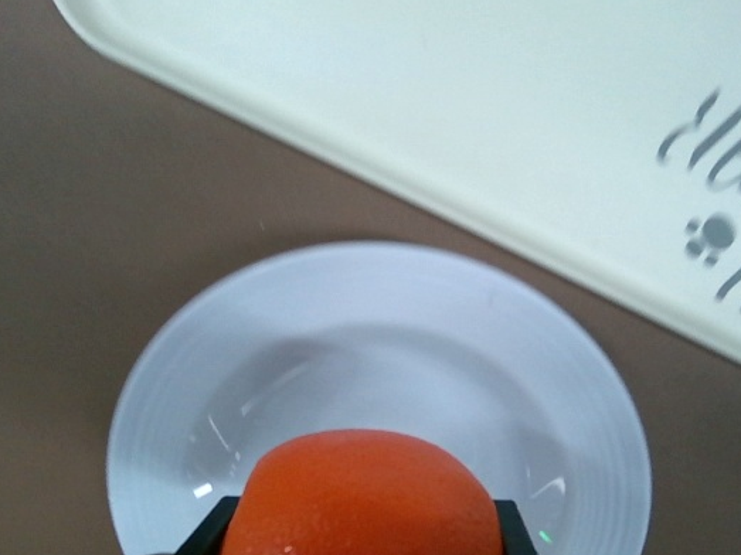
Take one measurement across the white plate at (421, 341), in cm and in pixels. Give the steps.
Actual size ≈ 20.4 cm
Opposite edges: (124, 389), (643, 431)
Size in the image = √((643 - 124)² + (431 - 389)²) = 521 px
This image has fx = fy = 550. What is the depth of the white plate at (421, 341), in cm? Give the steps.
Depth = focal length × actual size / size in the image = 550 × 20.4 / 521 = 21.5 cm
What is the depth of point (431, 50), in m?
0.201
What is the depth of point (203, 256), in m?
0.230
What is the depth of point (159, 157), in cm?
21.9
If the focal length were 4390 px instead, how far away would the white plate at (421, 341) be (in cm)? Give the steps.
Depth = focal length × actual size / size in the image = 4390 × 20.4 / 521 = 171.9 cm
